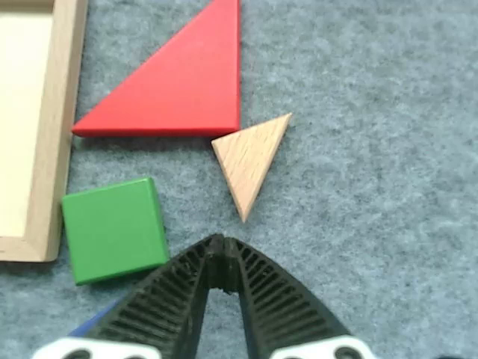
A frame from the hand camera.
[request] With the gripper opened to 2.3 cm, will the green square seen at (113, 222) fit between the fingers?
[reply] no
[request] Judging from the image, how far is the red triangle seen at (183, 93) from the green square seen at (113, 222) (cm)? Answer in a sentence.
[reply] The vector from the red triangle seen at (183, 93) to the green square seen at (113, 222) has a length of 5.7 cm.
